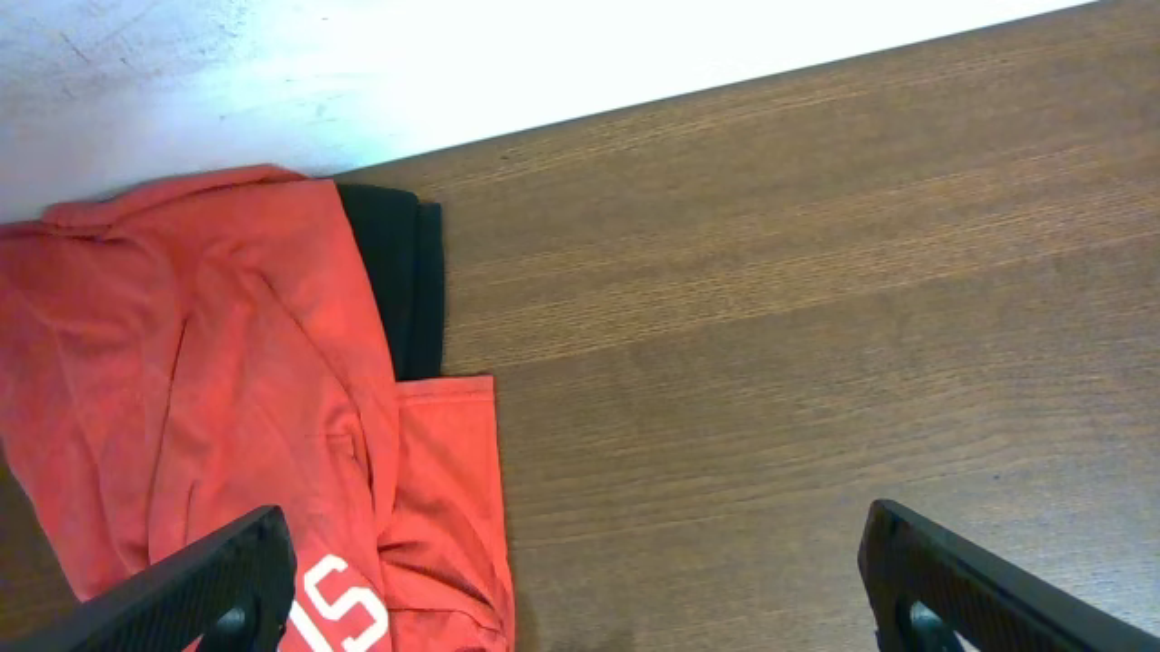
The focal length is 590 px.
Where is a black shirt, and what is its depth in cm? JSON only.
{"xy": [403, 254], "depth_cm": 36.1}
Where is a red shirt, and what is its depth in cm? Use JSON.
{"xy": [200, 399], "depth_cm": 33.6}
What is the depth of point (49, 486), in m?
0.354
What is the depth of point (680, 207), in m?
0.358
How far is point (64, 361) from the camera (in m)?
0.364
